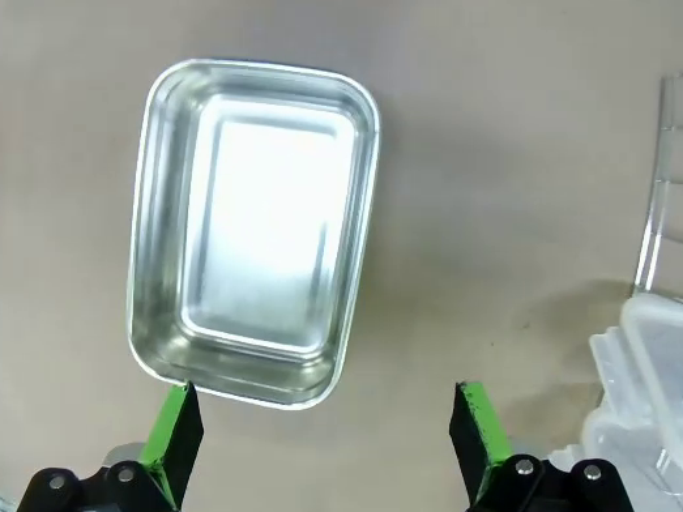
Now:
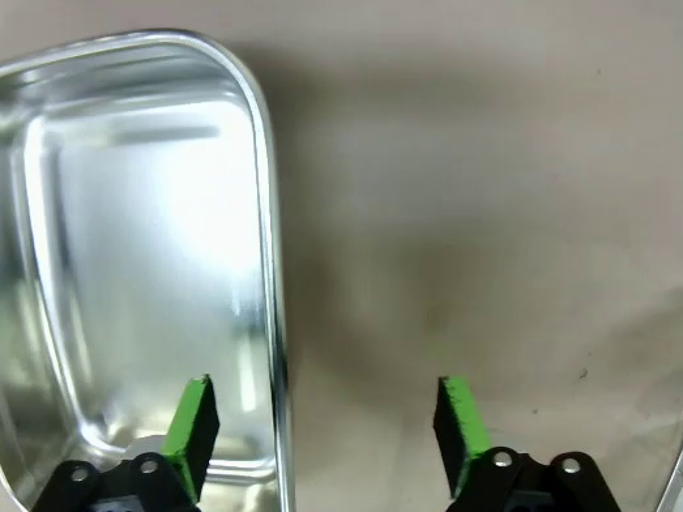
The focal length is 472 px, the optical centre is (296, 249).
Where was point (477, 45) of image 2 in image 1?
[486, 112]
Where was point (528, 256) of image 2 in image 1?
[497, 239]
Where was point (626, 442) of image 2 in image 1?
[554, 387]
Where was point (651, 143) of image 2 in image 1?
[583, 185]
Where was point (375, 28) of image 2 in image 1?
[431, 92]
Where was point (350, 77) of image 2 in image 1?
[413, 117]
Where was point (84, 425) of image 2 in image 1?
[185, 310]
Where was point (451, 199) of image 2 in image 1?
[457, 196]
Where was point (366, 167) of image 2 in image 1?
[412, 169]
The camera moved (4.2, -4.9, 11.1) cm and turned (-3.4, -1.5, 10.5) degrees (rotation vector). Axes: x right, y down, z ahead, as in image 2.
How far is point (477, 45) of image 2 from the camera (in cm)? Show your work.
Match in image 1: (486, 112)
Lens distortion: too large to triangulate
Depth by eye ≈ 14.7 cm
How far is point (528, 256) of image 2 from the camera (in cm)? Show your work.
Match in image 1: (497, 239)
Lens distortion: too large to triangulate
Depth by eye ≈ 16.2 cm
